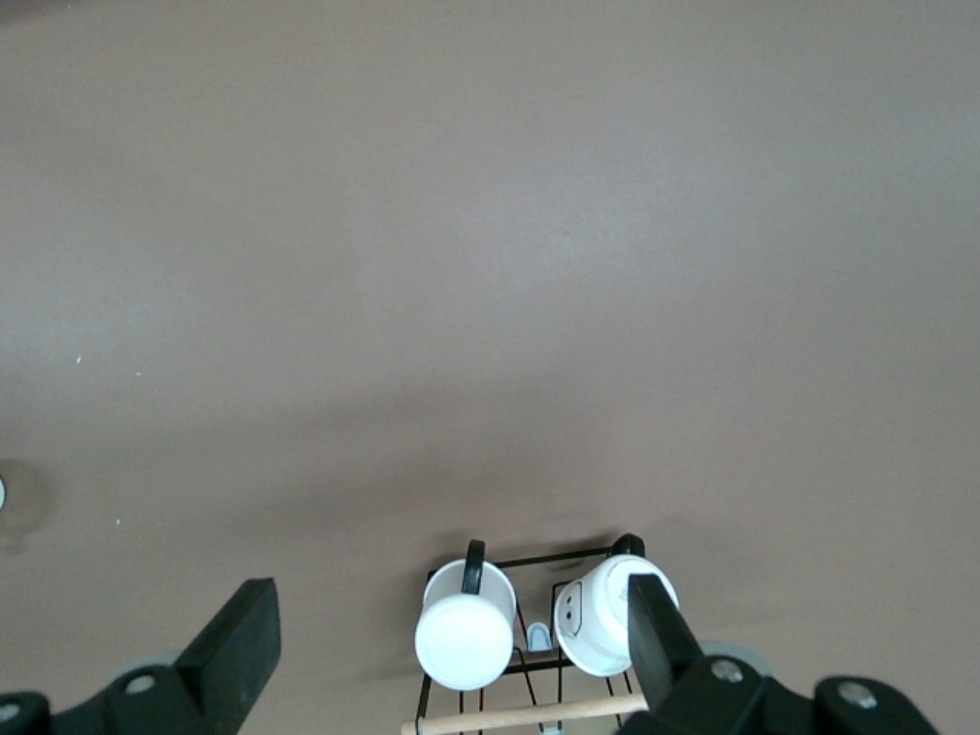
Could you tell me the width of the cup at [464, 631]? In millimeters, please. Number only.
82

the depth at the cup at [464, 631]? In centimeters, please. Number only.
52.0

